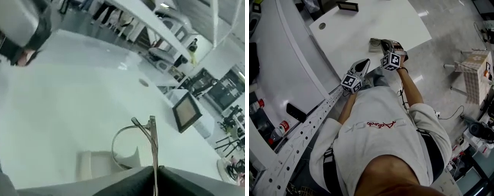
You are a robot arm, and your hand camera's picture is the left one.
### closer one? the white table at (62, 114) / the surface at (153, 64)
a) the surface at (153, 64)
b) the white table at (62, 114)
b)

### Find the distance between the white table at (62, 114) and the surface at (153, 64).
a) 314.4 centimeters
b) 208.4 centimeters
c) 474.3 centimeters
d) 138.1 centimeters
d)

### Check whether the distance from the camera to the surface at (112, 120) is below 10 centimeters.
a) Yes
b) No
b)

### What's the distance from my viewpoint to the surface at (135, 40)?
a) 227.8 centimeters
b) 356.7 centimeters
b)

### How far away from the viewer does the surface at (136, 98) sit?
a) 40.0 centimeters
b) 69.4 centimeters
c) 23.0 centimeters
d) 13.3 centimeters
a)

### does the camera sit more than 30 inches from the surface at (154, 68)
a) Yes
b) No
a)

